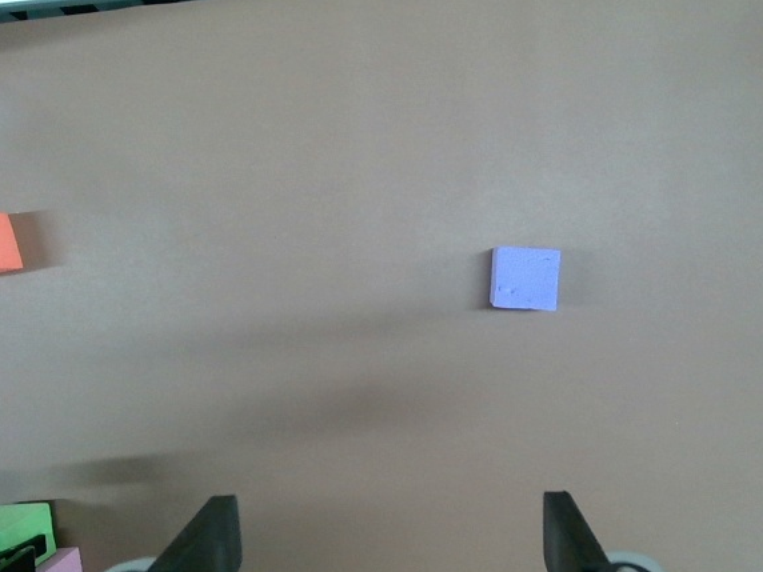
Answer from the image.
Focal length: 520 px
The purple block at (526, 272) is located 35.9 cm from the end effector's fingertips.
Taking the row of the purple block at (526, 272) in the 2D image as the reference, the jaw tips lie below it.
